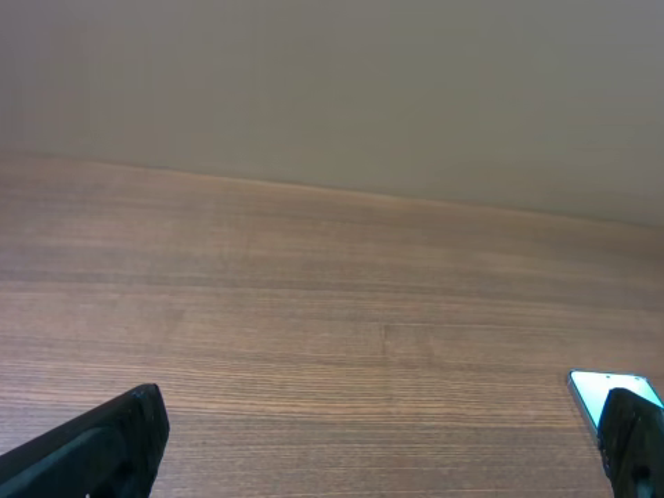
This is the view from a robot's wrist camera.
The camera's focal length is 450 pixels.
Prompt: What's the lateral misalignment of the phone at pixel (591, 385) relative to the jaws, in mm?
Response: 160 millimeters to the right

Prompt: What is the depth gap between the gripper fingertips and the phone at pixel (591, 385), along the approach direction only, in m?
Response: 0.202 meters

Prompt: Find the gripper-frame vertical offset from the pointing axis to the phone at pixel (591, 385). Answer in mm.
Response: 181 millimeters down

